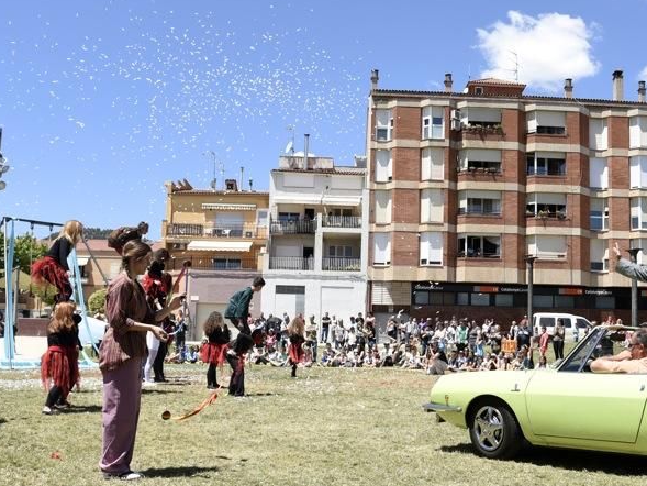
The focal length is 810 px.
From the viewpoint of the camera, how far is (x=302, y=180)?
5772 cm

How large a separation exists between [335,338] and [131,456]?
2765cm

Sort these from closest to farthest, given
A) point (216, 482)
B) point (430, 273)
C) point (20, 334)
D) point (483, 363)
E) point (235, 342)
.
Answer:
point (216, 482)
point (235, 342)
point (483, 363)
point (20, 334)
point (430, 273)

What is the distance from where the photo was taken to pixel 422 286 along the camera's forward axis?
49.5 meters

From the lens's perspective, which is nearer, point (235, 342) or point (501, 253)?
point (235, 342)

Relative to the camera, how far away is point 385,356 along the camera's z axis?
26939mm

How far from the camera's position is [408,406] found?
12219 millimetres

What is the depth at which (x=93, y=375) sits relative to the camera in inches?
714

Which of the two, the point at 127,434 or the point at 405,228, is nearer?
the point at 127,434

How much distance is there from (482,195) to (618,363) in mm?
43723

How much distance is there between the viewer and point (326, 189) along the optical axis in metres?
57.4

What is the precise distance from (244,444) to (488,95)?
4588cm

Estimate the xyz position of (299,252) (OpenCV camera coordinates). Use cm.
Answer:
(-168, 66, 5740)

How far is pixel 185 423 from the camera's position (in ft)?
31.7

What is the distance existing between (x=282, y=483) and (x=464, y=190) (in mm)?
44891

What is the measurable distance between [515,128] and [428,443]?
4404 cm

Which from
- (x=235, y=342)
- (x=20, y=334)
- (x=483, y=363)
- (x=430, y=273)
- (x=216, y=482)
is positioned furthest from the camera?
(x=430, y=273)

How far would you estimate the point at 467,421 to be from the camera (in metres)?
7.80

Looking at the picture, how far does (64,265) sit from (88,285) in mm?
71778

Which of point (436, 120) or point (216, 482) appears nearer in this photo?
point (216, 482)

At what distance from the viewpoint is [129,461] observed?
6.46 metres

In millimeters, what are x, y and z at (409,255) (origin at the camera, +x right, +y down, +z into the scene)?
(5274, 774, 49629)

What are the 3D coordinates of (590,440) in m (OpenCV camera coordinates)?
(2.31, 1.70, 6.93)
